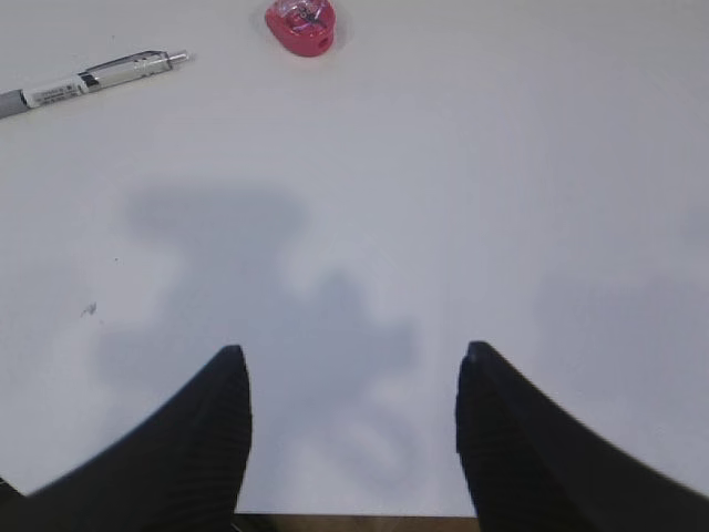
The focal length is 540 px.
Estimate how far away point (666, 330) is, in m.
0.314
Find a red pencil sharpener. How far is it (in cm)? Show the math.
Location: (301, 22)
Edges: (269, 28), (334, 28)
Apparent span = 334 - 269 = 65 px
True span ≈ 4.2 cm
Distance from the camera = focal length · true span / apparent span = 540 · 4.2 / 65 = 34.9 cm
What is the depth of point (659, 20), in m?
0.376
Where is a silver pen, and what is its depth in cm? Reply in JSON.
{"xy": [134, 67], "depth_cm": 32.4}
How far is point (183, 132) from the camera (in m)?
0.325
